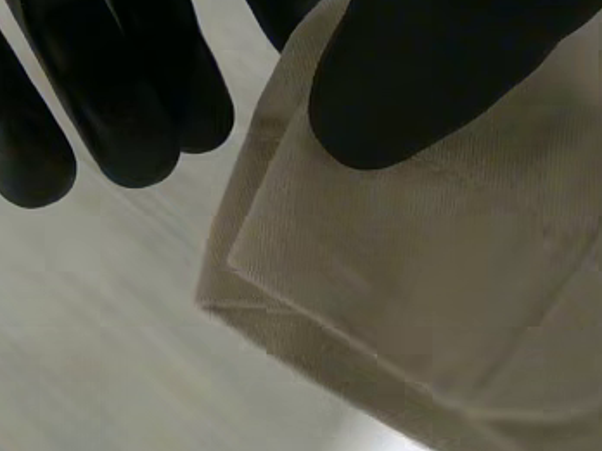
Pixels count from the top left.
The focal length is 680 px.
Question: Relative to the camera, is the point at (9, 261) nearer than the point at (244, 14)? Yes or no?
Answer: yes

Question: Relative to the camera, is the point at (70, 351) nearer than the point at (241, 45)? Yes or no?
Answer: yes

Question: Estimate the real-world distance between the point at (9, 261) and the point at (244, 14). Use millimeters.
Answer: approximately 324 millimeters

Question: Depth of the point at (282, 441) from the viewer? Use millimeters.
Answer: approximately 610 millimeters

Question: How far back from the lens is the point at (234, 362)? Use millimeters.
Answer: approximately 606 millimeters

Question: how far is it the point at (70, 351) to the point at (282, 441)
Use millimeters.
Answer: approximately 203 millimeters

